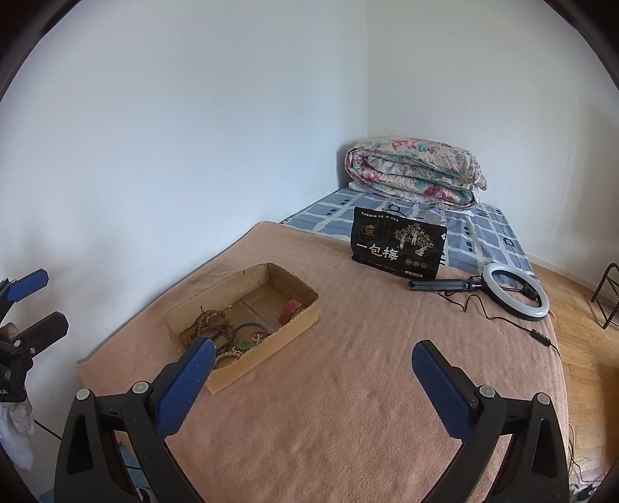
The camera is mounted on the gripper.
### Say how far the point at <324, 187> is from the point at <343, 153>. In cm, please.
29 cm

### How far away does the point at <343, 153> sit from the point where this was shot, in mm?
1235 mm

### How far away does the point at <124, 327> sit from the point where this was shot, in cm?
42 cm

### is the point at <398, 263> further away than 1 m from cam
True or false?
False

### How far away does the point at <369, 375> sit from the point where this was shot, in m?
0.36 m

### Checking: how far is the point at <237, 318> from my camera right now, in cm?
46 cm

